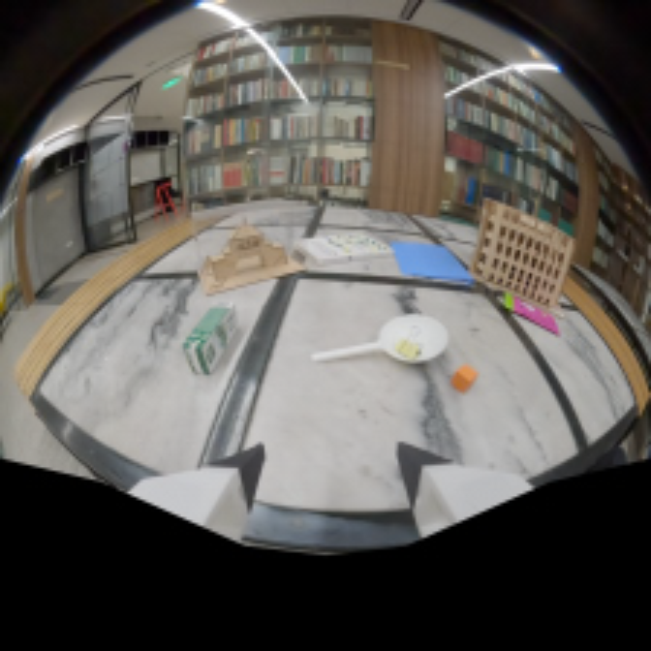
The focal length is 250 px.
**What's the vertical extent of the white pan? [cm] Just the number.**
4.1

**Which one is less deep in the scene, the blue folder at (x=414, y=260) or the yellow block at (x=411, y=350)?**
yellow block

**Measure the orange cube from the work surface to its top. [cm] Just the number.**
3.0

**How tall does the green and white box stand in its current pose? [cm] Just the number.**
5.5

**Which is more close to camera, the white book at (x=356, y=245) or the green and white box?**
green and white box

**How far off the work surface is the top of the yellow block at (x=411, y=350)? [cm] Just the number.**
2.2

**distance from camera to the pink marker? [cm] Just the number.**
55.0

